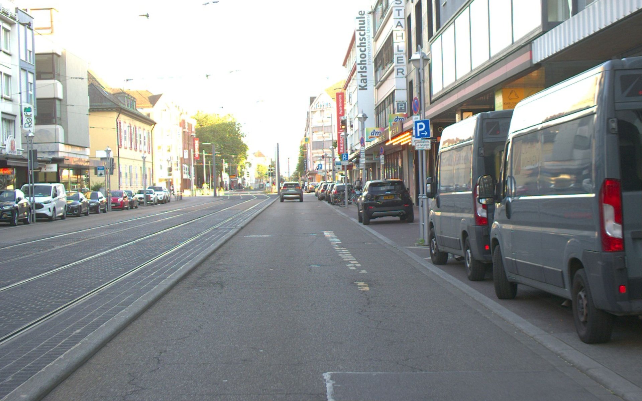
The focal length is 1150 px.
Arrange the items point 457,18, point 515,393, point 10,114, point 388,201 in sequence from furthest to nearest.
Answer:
point 10,114 > point 457,18 > point 388,201 > point 515,393

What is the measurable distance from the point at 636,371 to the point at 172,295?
7692mm

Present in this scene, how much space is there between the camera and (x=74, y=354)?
964 centimetres

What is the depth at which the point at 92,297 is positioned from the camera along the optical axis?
14.8 m

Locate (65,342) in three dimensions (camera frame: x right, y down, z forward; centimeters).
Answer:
(-230, 131, 1039)

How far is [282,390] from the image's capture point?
8.44 meters

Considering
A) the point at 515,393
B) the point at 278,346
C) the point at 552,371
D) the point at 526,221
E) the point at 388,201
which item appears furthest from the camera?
the point at 388,201

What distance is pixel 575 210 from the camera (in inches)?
418

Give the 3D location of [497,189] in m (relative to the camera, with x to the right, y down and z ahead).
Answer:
(2.17, -0.08, 13.92)

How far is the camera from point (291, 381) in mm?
8762

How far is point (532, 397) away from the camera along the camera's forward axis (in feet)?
26.6

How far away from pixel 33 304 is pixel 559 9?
15204mm

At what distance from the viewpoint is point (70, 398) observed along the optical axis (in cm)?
816

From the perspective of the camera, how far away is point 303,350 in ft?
33.9

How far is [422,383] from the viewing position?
8624 millimetres

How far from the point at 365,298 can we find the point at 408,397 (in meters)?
6.66

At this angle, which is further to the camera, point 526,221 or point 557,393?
point 526,221

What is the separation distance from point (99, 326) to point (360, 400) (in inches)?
167

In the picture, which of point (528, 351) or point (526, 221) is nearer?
point (528, 351)

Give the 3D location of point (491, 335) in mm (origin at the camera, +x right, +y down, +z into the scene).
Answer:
(1715, 1373, 11385)

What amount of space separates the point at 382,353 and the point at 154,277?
7.93 m

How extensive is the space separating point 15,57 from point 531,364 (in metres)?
62.2
